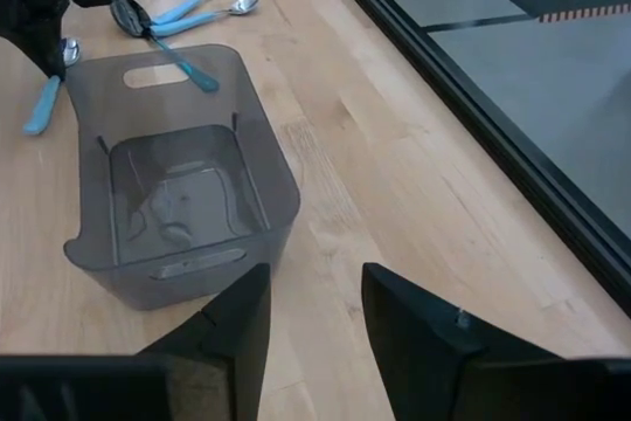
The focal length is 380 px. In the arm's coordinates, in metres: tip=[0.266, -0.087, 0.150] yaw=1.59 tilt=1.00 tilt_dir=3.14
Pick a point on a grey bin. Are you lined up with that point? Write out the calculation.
Grey bin: at (189, 197)
Going straight down, the gripper lands at: (286, 397)
Error right in the image ≈ -0.083 m
Error up in the image ≈ 0.157 m
Image right, in the arm's axes = (cos(yaw), sin(yaw)) = (cos(1.59), sin(1.59)) = (-0.019, 1.000)
Image up, in the arm's axes = (-sin(yaw), cos(yaw)) = (-1.000, -0.019)
Move = error right * image right + error up * image up = -0.083 * (-0.019, 1.000) + 0.157 * (-1.000, -0.019) = (-0.155, -0.086) m
Goal = tip + move = (0.266, -0.087) + (-0.155, -0.086) = (0.111, -0.173) m
Distance to move = sqrt((-0.155)^2 + (-0.086)^2) = 0.177 m
Lined up (within 0.02 m)? 0.177 >= 0.02, so no
